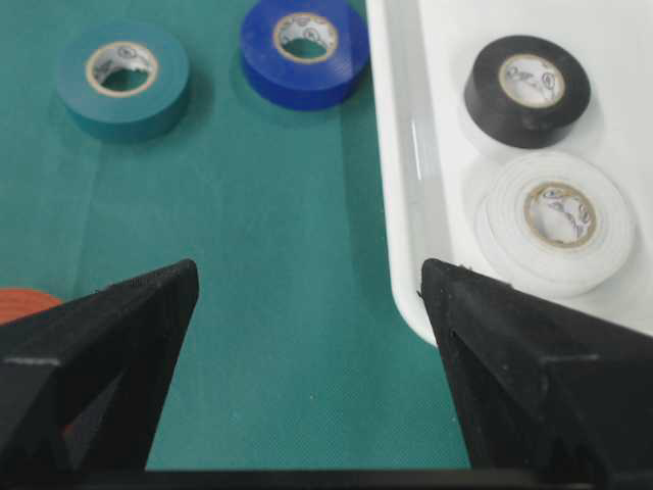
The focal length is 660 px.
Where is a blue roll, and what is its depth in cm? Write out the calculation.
Location: (137, 114)
Endpoints: (57, 81), (188, 81)
Size in pixels = 188 - 57 = 131 px
Real size ~ 6.6 cm
Distance from the camera = focal length * real size / size in pixels = 660 * 6.6 / 131 = 33.3 cm
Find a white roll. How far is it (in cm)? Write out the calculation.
Location: (556, 225)
Endpoints: (500, 173), (606, 279)
Size in pixels = sqrt((606 - 500)**2 + (279 - 173)**2) = 150 px
Real size ~ 7.2 cm
Distance from the camera = focal length * real size / size in pixels = 660 * 7.2 / 150 = 31.7 cm
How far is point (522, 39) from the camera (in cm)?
37.2
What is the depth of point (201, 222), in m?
0.33
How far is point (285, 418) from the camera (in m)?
0.30
